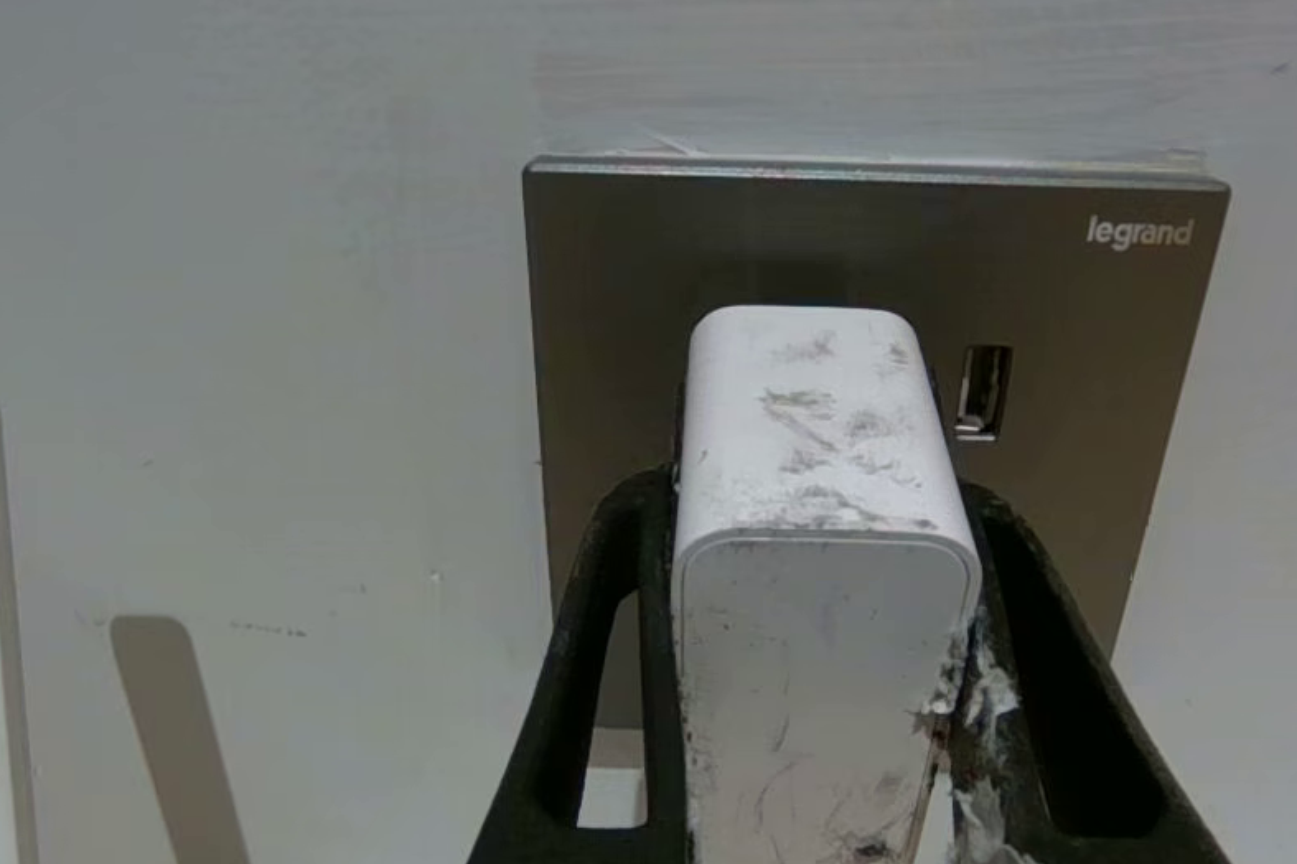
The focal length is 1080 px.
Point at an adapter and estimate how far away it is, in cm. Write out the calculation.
Pixel: (816, 607)
Edge pixels: (673, 628), (968, 628)
Size in pixels = 968 − 673 = 295 px
Actual size ≈ 2.8 cm
Distance from the camera = focal length × actual size / size in pixels = 1080 × 2.8 / 295 = 10.3 cm
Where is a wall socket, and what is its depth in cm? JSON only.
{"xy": [1091, 327], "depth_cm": 14.7}
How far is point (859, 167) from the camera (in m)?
0.140
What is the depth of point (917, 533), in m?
0.096
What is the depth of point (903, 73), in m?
0.140
